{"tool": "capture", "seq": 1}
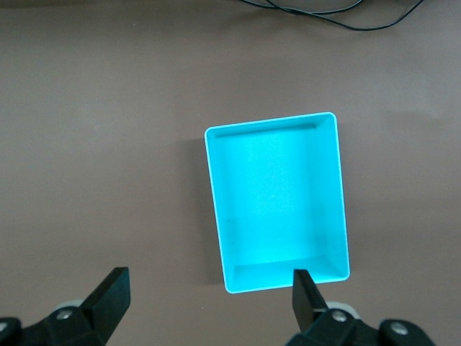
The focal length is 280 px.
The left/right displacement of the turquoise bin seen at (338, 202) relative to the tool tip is 21.3 cm to the right.
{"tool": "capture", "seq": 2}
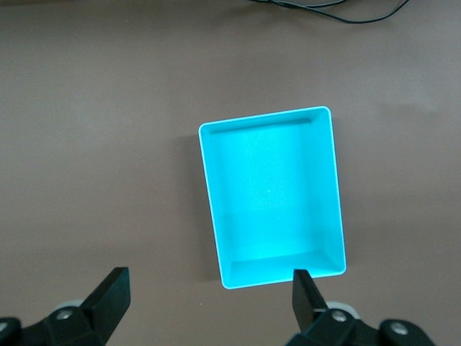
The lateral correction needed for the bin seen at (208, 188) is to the left.
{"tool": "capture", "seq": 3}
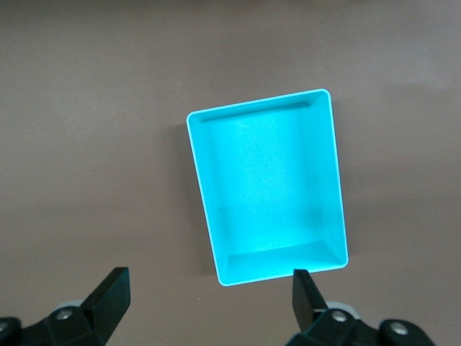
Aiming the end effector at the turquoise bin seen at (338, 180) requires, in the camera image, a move up.
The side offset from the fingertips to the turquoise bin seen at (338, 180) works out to 19.1 cm to the right.
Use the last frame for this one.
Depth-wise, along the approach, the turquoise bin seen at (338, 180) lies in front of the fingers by 30.3 cm.
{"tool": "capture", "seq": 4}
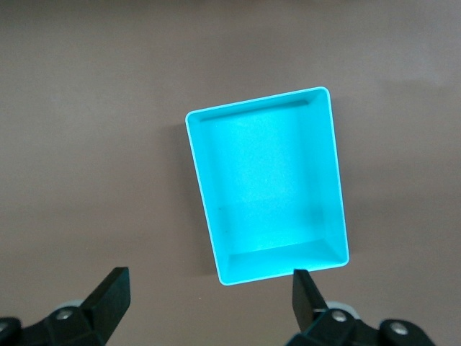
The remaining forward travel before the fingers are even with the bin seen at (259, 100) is 31.2 cm.
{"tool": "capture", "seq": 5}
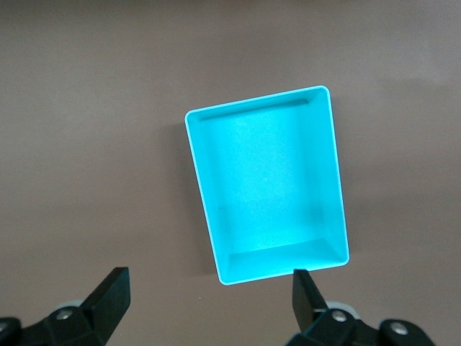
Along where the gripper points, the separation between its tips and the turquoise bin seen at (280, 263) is 35.5 cm.
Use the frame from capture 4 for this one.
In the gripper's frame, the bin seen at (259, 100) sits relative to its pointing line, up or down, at 14.5 cm up.
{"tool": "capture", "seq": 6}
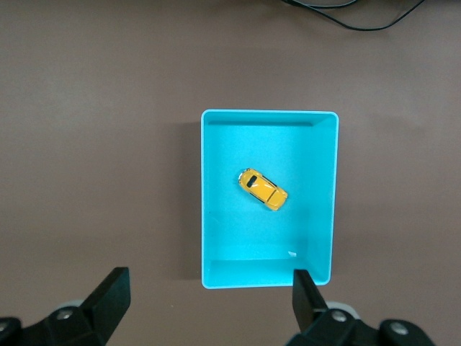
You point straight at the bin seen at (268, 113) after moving 7.8 cm to the right and 12.7 cm up.
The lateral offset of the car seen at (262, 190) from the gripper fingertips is 7.3 cm to the right.
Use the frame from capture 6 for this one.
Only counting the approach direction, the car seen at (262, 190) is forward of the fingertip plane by 38.0 cm.
